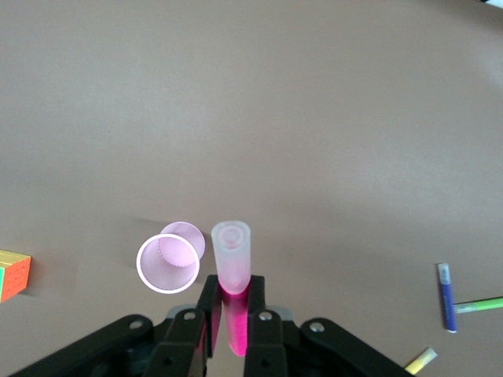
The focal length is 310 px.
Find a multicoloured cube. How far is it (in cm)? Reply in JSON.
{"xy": [12, 275], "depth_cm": 49.3}
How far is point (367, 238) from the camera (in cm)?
53.9
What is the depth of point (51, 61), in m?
0.493
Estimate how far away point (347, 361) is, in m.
0.092
